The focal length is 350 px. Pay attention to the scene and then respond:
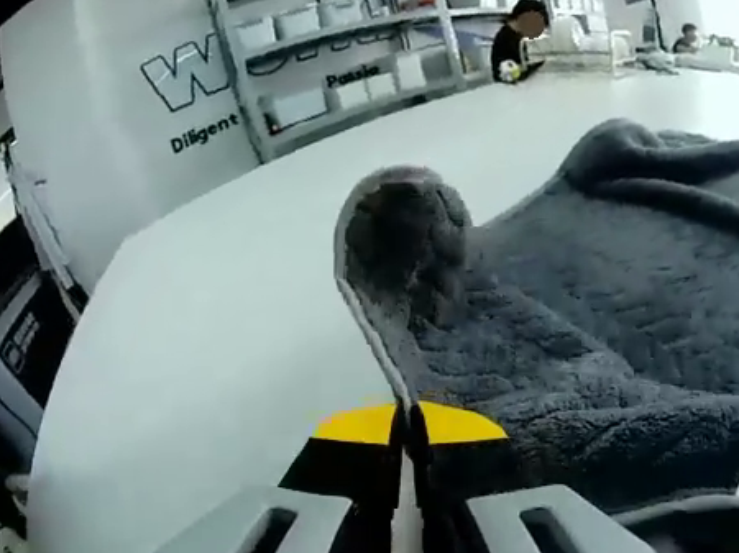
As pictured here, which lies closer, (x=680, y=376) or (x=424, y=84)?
(x=680, y=376)

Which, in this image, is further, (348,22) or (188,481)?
(348,22)

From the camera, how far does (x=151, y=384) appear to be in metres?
0.252

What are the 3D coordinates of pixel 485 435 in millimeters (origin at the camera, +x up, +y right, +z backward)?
(-44, 30, -84)

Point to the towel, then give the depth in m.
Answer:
(644,302), 0.160 m

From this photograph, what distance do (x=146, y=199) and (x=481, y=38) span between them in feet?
10.615

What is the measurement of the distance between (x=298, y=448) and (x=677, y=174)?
14.55 inches

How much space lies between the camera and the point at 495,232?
270 mm

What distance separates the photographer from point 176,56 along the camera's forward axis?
5.869ft

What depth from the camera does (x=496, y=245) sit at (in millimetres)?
255

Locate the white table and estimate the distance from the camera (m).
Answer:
[184,351], 0.279 m

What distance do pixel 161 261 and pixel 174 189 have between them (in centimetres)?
201.6

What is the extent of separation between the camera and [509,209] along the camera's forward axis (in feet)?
0.960

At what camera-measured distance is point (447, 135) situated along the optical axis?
603mm

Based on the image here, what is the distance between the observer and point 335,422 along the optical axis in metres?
0.097

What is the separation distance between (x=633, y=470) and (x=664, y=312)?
0.355 feet

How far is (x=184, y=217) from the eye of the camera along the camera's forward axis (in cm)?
73.7

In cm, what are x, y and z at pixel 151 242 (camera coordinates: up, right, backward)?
(6.7, -49.1, -67.0)

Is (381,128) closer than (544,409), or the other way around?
(544,409)
